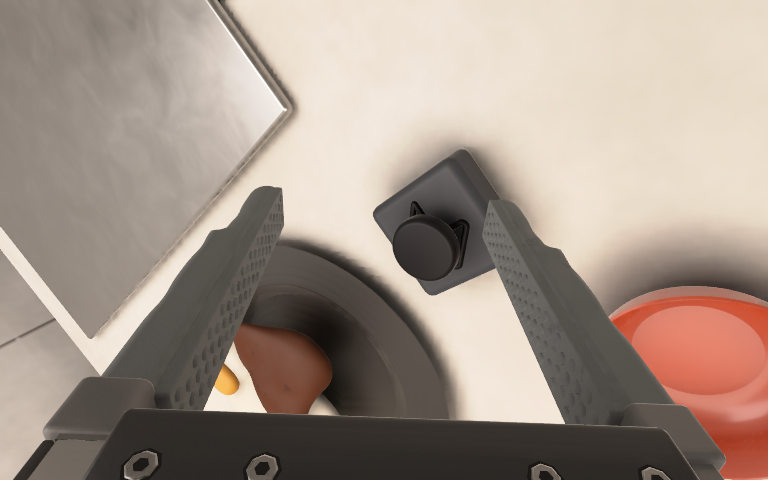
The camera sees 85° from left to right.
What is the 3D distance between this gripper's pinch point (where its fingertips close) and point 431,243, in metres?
0.127

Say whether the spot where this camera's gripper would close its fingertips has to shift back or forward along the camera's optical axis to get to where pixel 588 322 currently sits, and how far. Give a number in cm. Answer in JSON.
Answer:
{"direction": "back", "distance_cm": 6.8}

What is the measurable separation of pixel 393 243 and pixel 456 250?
0.047 meters

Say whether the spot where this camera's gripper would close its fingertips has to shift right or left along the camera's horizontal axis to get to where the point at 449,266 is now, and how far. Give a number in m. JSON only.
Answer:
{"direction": "right", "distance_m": 0.045}

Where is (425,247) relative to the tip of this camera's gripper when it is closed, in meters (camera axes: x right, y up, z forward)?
(0.029, -0.016, 0.126)

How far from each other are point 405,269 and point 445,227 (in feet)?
0.153

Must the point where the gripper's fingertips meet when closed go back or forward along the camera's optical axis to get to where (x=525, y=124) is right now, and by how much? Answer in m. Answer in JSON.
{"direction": "forward", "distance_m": 0.129}

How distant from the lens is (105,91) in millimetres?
489

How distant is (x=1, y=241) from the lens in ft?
2.930

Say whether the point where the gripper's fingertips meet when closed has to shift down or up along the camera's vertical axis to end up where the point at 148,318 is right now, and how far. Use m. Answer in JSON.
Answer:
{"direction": "down", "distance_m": 0.028}

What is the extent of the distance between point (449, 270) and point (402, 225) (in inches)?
1.80

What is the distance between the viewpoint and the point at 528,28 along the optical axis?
272 mm

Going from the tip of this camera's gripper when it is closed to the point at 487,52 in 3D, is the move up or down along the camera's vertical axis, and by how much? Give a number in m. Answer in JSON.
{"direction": "up", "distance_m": 0.119}

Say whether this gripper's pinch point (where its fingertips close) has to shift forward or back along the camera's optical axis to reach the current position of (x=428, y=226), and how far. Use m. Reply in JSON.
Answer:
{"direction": "forward", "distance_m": 0.118}

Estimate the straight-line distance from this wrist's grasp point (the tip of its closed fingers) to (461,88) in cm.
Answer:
18.1

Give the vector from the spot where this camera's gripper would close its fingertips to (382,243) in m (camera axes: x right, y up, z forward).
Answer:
(-0.002, -0.014, 0.234)

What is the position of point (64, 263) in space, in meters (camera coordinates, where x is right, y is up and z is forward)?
(-0.573, -0.042, 0.749)

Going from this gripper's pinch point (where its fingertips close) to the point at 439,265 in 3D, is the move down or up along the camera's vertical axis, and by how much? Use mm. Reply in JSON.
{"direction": "down", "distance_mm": 29}

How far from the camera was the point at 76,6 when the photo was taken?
0.453 metres

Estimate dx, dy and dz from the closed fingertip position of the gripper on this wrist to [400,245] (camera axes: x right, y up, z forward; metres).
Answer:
(0.011, -0.015, 0.136)
